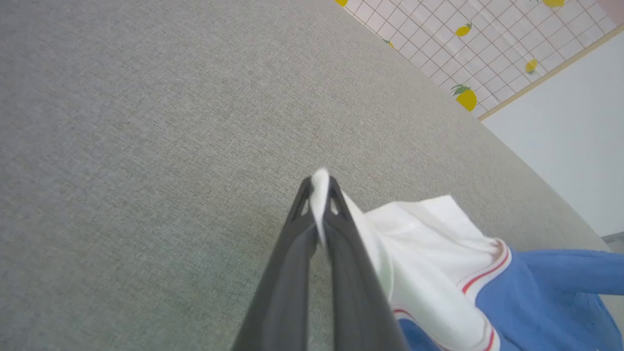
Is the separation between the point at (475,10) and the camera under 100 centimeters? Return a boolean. true
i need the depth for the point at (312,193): 8.9 centimeters
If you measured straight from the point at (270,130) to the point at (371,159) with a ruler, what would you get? 9.4 centimeters
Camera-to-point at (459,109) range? 38.7 centimeters
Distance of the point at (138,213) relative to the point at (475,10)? 93.8 centimeters
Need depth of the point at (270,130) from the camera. 18.3 centimeters
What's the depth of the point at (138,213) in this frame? 12.9 centimeters
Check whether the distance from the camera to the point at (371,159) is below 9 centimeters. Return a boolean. false
